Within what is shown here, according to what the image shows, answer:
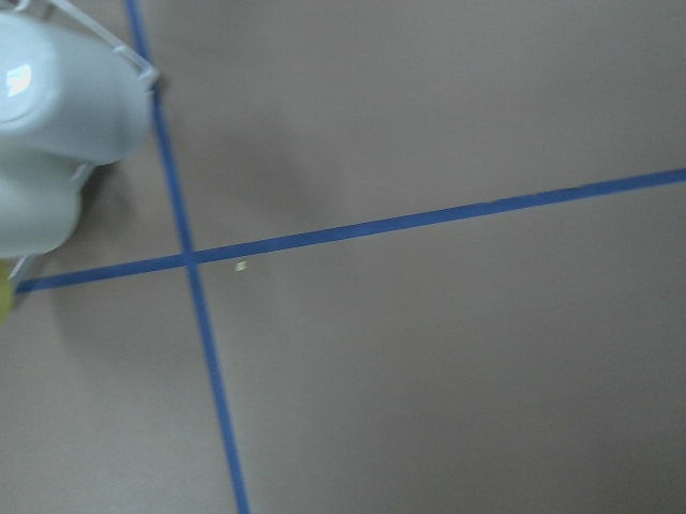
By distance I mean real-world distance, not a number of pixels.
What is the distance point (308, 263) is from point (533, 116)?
201 millimetres

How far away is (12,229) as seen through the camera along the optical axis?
0.266 metres

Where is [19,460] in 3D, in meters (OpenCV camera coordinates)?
(-0.268, 0.167, 0.410)

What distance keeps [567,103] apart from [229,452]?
0.375 meters

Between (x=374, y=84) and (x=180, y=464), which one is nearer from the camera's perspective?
(x=374, y=84)

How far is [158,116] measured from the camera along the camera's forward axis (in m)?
0.379

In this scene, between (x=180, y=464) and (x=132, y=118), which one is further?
(x=180, y=464)

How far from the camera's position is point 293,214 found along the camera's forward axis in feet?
1.258

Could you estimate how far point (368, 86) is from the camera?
1.218 ft

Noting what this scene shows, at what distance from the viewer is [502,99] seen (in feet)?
1.211

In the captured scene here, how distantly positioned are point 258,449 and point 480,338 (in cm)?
19.7

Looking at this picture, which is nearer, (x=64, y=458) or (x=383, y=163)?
(x=383, y=163)

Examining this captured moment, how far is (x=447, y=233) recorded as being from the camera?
38.1 cm

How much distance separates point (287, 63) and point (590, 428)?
36.5 cm

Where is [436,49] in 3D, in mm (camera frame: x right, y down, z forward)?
(69, -155, 367)

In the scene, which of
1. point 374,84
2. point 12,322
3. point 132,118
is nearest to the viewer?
point 132,118

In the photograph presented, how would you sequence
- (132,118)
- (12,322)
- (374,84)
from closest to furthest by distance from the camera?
1. (132,118)
2. (374,84)
3. (12,322)

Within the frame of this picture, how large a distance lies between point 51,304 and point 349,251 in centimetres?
24.2

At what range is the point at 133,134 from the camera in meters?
0.295

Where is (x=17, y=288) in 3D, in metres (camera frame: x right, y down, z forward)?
(-0.260, 0.023, 0.397)

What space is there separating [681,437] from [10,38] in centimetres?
50.6

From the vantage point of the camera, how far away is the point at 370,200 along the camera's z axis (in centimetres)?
38.0

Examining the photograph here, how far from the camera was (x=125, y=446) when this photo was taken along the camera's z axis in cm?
40.5
